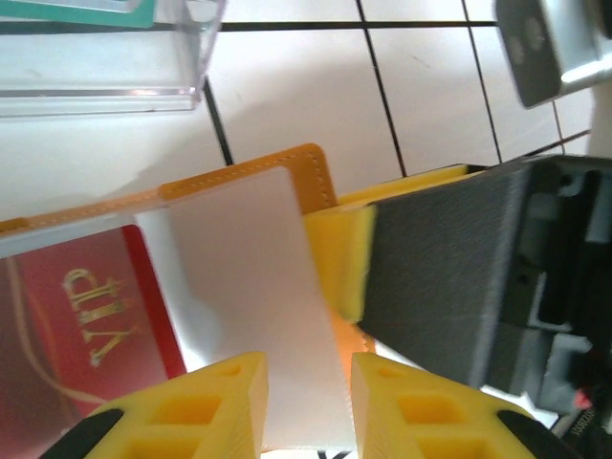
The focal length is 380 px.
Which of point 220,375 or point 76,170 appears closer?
point 220,375

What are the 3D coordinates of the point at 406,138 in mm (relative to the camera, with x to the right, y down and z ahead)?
(58, -53, 214)

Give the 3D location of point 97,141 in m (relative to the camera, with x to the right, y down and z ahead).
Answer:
(-0.071, -0.031, 0.129)

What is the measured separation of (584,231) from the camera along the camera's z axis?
90mm

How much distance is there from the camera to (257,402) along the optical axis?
81mm

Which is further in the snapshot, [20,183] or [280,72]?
[280,72]

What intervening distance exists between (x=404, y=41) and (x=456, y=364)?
0.19 metres

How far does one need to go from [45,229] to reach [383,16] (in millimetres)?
197

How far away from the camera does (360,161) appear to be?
19.4cm

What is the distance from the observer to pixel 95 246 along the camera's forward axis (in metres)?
0.11

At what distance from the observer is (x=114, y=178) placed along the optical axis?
132mm

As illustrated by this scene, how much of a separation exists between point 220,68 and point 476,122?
0.588ft

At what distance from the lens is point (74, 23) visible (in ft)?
0.41

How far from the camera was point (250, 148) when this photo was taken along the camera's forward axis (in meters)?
0.16

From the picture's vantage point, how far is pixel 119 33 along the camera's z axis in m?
0.13

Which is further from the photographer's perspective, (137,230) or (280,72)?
(280,72)

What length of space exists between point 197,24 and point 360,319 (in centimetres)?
13.1
